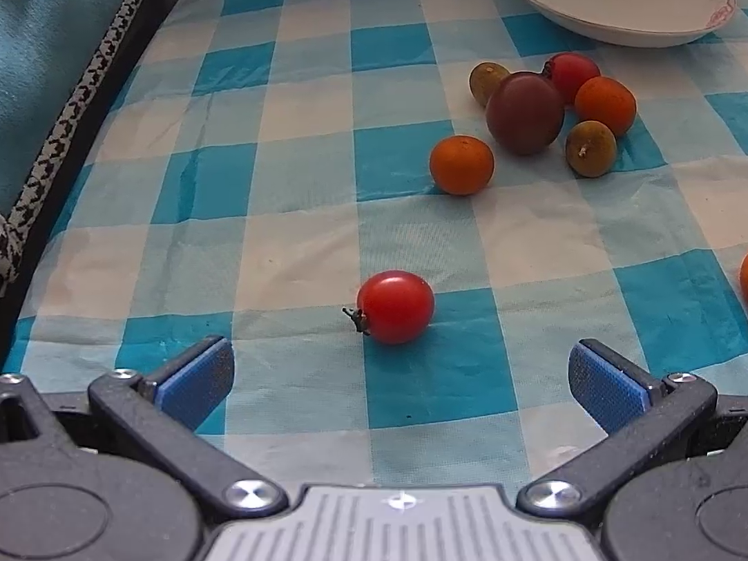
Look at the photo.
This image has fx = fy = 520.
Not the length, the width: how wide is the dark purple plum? 3.9 centimeters
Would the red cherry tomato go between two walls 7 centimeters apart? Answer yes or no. yes
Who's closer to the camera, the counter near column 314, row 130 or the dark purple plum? the dark purple plum
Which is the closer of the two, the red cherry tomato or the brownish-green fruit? the red cherry tomato
